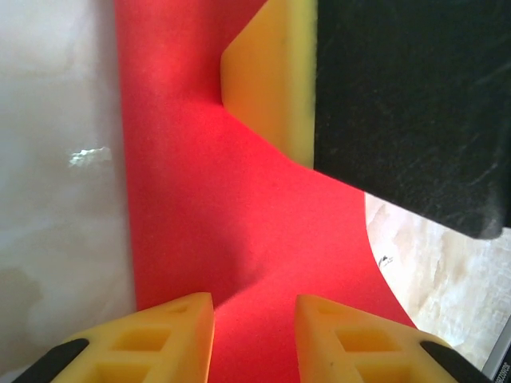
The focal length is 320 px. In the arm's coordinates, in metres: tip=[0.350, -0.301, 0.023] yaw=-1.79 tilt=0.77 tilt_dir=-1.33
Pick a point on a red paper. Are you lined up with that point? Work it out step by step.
Red paper: pixel (235, 223)
Spot straight below the gripper: (232, 297)
Offset right in the image ≈ 0.000 m
Offset up in the image ≈ 0.025 m
Image right, in the arm's axes = (cos(yaw), sin(yaw)) = (cos(-1.79), sin(-1.79)) = (-0.217, -0.976)
Image up, in the arm's axes = (-sin(yaw), cos(yaw)) = (0.976, -0.217)
Move = offset right × image right + offset up × image up = 0.000 × (-0.217, -0.976) + 0.025 × (0.976, -0.217) = (0.024, -0.005) m
Target = tip + move = (0.350, -0.301) + (0.024, -0.005) = (0.374, -0.306) m
Distance to move = √(0.024² + (-0.005)²) = 0.025 m
Lined up (within 0.02 m)? 0.025 ≥ 0.02, so no
